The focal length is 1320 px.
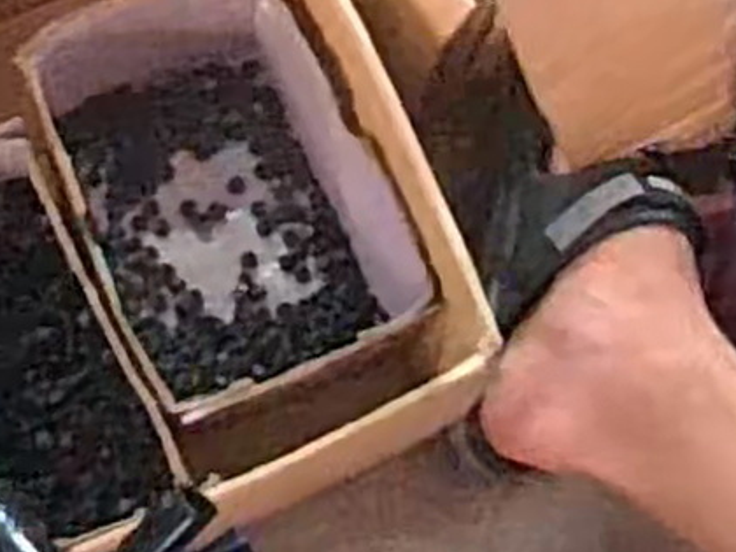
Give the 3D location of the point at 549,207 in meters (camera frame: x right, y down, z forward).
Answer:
(0.090, -0.035, 0.685)

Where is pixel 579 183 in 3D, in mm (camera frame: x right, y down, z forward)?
(104, -47, 681)

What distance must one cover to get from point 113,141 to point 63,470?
196 millimetres

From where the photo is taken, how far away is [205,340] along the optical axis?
0.702 m

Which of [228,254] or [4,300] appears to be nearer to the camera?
[4,300]

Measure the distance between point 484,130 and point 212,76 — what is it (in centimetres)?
15.8

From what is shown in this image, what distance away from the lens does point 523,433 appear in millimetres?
667

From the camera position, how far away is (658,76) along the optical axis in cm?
65.6

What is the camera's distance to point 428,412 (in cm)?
59.8

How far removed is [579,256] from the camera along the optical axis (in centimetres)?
67.7

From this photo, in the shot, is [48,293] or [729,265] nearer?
[48,293]

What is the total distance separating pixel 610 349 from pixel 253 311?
188mm

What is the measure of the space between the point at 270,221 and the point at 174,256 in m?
0.058

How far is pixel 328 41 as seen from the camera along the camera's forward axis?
0.663 meters

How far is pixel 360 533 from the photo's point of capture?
0.692m

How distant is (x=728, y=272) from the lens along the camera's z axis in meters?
0.738

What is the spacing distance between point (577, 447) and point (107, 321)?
0.231 metres

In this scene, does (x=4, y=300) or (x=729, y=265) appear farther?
(x=729, y=265)

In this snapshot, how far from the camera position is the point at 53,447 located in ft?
2.055

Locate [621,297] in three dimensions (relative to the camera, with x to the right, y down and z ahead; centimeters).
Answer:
(11.9, 0.9, 65.6)

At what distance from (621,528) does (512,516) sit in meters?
0.063
